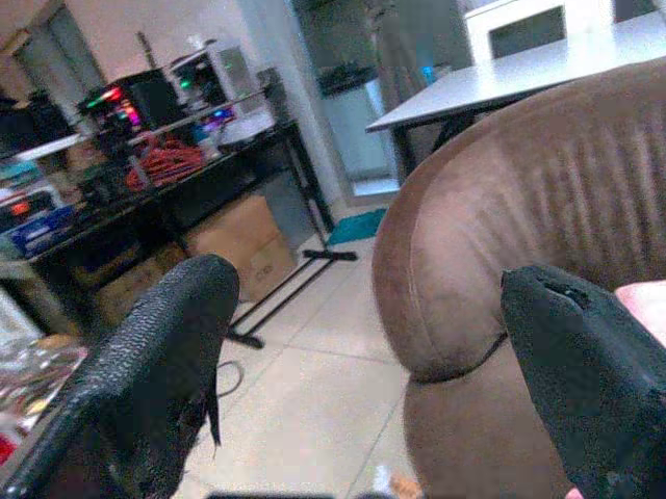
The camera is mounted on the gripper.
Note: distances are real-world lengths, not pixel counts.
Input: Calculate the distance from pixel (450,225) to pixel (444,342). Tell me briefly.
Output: roughly 192 mm
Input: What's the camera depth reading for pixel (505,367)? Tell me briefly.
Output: 685 mm or so.
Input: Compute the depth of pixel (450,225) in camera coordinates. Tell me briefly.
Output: That's 703 mm.
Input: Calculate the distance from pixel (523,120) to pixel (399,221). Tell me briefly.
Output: The distance is about 295 mm.
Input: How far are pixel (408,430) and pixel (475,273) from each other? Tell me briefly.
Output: I'd say 277 mm.
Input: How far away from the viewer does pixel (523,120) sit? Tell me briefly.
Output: Around 751 mm.
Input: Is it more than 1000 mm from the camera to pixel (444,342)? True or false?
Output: False
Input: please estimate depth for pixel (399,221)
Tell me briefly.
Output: It's about 717 mm away.
